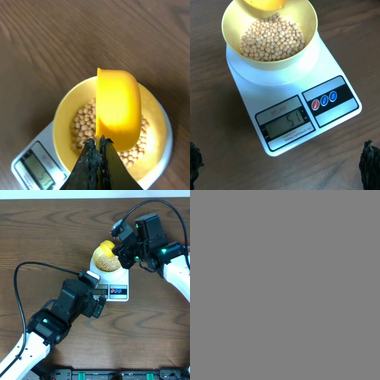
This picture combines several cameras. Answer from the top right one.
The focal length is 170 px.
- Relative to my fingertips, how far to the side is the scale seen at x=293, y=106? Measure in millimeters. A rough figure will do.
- Right by 16 mm
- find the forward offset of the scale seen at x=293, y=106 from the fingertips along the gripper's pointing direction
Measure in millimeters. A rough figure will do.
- 138 mm
